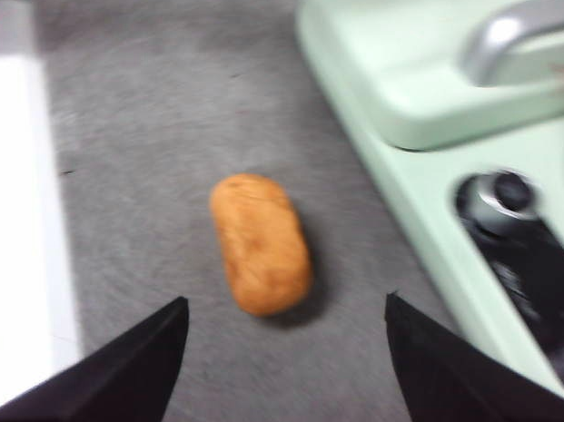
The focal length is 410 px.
1. I want to know how far pixel x=361, y=228 is from the camera. Tell me briefly.
Roughly 28.9 cm from the viewpoint.
2. Please identify which of pixel x=202, y=342 and pixel x=492, y=341 is nearest the camera. Tell me briefly.
Pixel x=492, y=341, I think.
3. In this picture, how far from the camera is the potato at x=262, y=242? Tell me briefly.
23.1 cm from the camera.
4. Quick one: pixel x=194, y=377 or pixel x=84, y=371, which is farther out from the camera? Tell me briefly.
Pixel x=194, y=377, by depth.
5. Camera distance of pixel x=373, y=314? Answer in a sentence.
It's roughly 25.8 cm from the lens.
6. How far does pixel x=39, y=309 lie from the point of view of this shot? Answer in a sentence.
The camera is 25.0 cm from pixel x=39, y=309.
7. Based on this photo, what's the distance between the potato at x=262, y=242 and pixel x=361, y=228? Answer in a sentence.
My estimate is 8.9 cm.
8. So how far is pixel x=194, y=377 from pixel x=202, y=342? Tell me briefly.
Best guess: 2.0 cm.
